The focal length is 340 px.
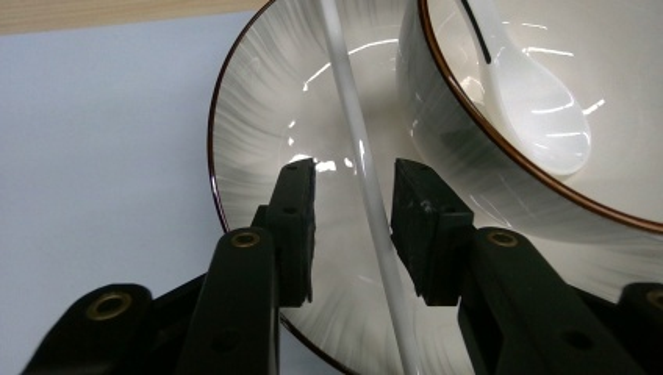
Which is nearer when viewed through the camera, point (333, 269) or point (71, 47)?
point (333, 269)

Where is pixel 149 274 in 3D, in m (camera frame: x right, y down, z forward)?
(-0.069, 0.033, 0.129)

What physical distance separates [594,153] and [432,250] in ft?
0.32

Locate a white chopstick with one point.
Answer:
(351, 117)

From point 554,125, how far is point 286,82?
0.352 feet

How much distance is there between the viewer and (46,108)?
5.68 inches

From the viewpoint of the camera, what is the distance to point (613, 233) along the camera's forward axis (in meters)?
0.08

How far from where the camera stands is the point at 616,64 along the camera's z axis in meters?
0.12

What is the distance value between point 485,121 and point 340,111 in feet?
0.26

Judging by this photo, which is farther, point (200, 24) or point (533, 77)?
point (200, 24)

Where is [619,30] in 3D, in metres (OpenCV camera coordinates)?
(0.105, -0.056, 0.121)

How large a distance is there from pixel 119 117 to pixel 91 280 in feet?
0.23

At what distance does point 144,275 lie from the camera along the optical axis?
12.8 centimetres

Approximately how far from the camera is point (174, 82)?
155 millimetres

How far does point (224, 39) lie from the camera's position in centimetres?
16.5

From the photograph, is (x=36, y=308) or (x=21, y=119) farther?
(x=21, y=119)

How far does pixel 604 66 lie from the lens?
0.413ft

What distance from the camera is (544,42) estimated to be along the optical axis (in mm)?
129
